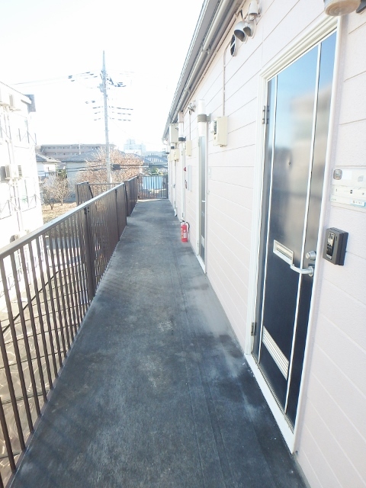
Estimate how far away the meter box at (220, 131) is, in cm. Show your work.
Endpoints: (220, 116), (220, 146)
Real size ≈ 28.4 cm
Size in the image = 146 - 116 = 30 px
Focal length ≈ 300 px
Depth = focal length · real size / size in the image = 300 · 28.4 / 30 = 284.0 cm
